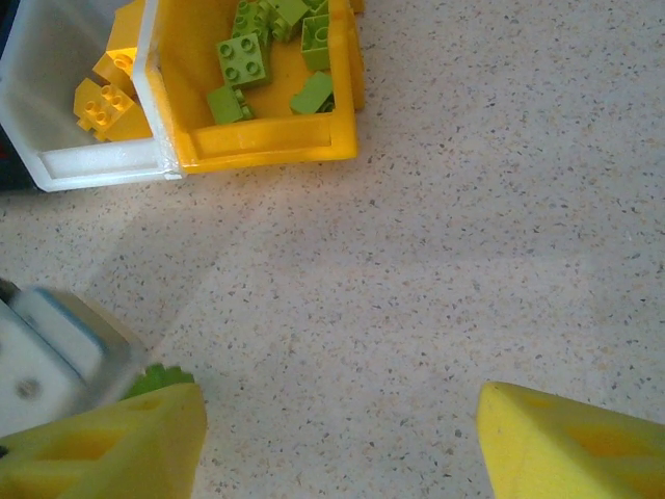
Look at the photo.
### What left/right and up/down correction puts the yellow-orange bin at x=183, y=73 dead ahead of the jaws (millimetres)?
100 millimeters to the left and 61 millimeters up, roughly.

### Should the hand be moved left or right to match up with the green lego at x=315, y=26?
Left, as far as I can tell.

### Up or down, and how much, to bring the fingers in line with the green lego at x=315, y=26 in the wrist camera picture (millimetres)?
That's 90 millimeters up, gripper frame.

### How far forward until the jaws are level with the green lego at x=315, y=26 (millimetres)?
270 millimeters along the approach axis.

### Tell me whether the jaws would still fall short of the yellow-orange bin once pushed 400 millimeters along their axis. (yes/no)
No

